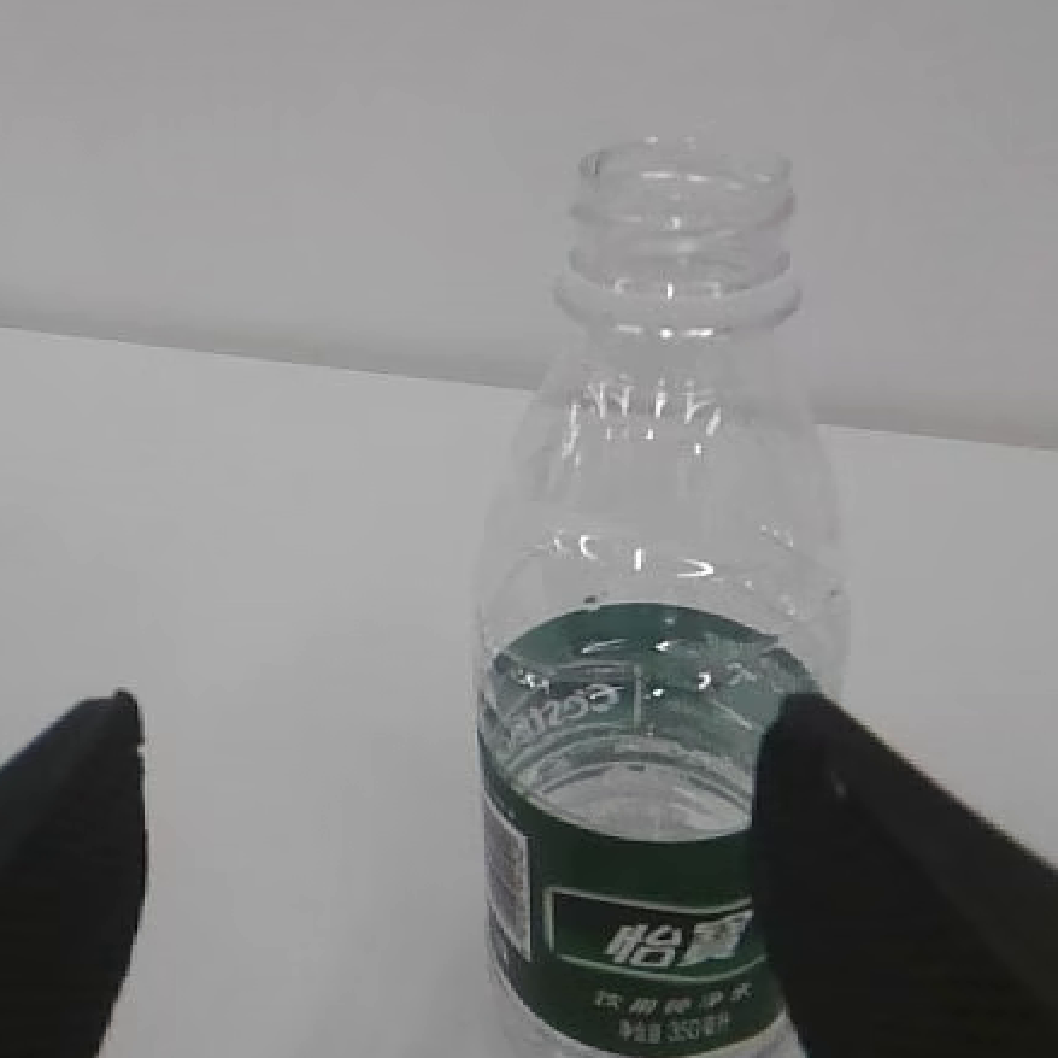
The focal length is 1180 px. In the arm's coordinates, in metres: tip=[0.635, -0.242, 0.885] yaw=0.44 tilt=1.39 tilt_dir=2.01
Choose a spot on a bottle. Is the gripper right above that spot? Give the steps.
Bottle: pixel (663, 757)
Going straight down, the gripper lands: below the image
Offset right in the image ≈ 0.034 m
Offset up in the image ≈ 0.042 m
Image right, in the arm's axes = (cos(yaw), sin(yaw)) = (cos(0.44), sin(0.44)) = (0.905, 0.426)
Image up, in the arm's axes = (-sin(yaw), cos(yaw)) = (-0.426, 0.905)
Move = offset right × image right + offset up × image up = 0.034 × (0.905, 0.426) + 0.042 × (-0.426, 0.905) = (0.013, 0.052) m
Target = tip + move = (0.635, -0.242) + (0.013, 0.052) = (0.648, -0.190) m
Length of the move = √(0.013² + 0.052²) = 0.054 m
Lined up (within 0.02 m)? 0.054 ≥ 0.02, so no
